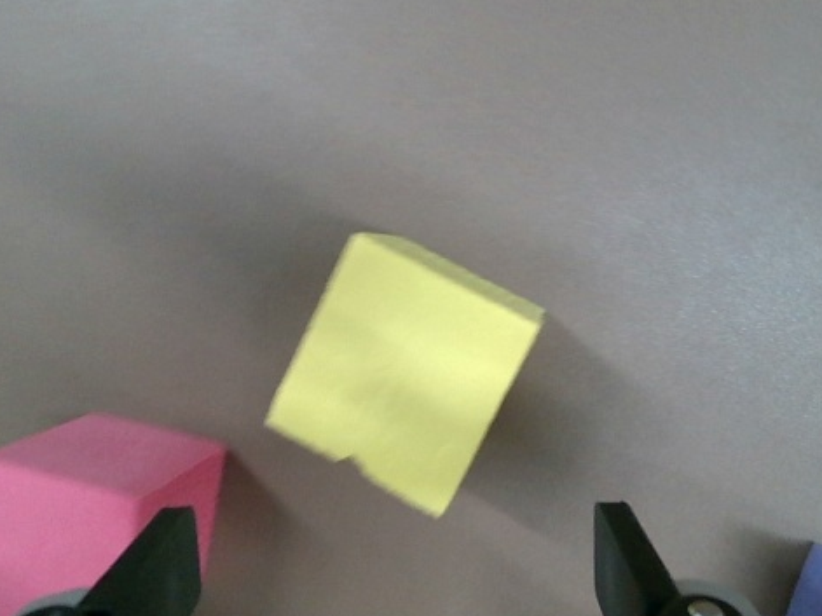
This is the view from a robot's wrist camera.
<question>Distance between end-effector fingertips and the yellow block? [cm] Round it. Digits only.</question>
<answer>4</answer>
